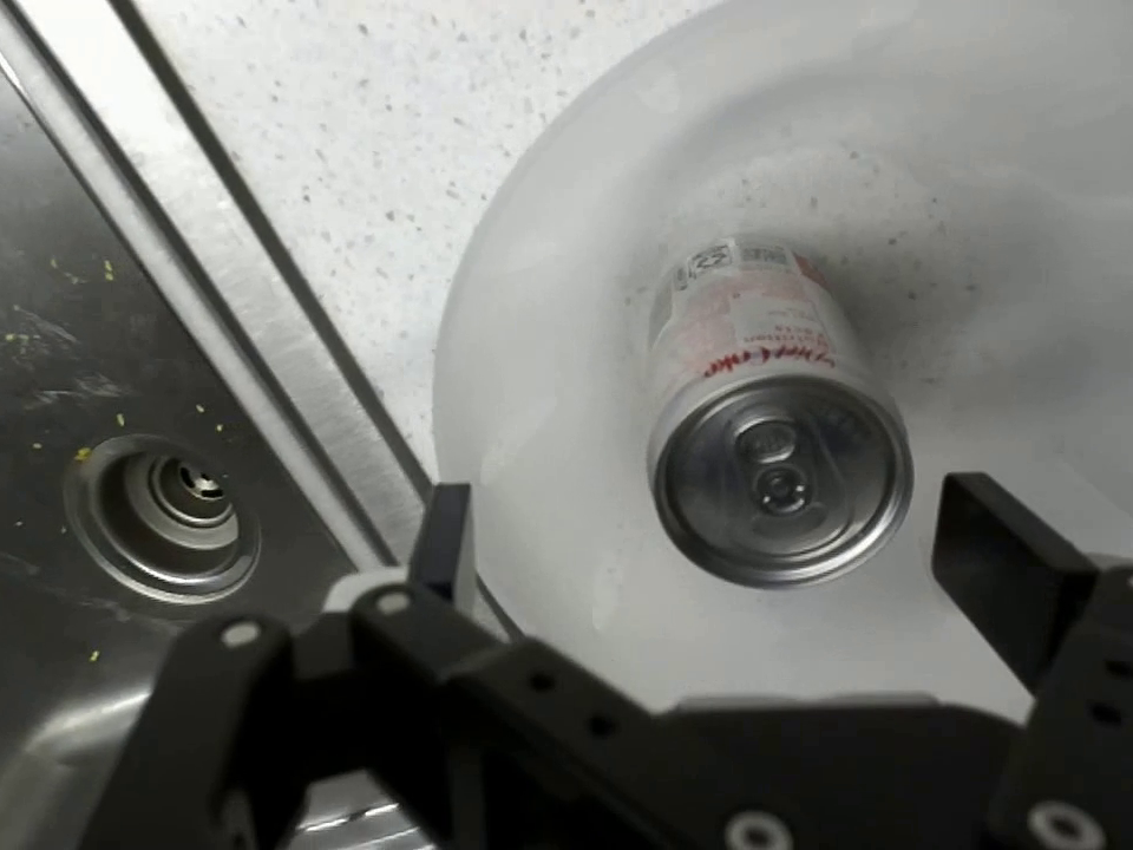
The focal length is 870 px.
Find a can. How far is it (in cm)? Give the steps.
Pixel: (779, 462)
Endpoints: (650, 479), (867, 357)
Size in the image = √((867 - 650)² + (479 - 357)²) = 249 px
Actual size ≈ 5.2 cm
Distance = focal length · actual size / size in the image = 870 · 5.2 / 249 = 18.2 cm
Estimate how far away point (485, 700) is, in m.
0.09
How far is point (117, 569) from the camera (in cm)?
48.6
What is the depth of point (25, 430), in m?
0.44
